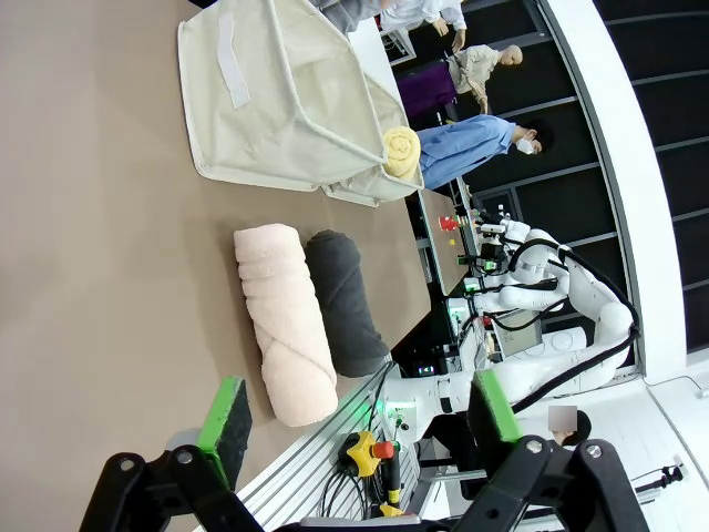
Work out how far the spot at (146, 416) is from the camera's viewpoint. Approximately 28.1 cm.
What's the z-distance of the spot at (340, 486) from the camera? Approximately 76.6 cm.
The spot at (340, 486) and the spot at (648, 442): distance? Approximately 333.4 cm.
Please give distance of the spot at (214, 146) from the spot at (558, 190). Approximately 416.8 cm.
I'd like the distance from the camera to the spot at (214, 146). Approximately 39.8 cm.
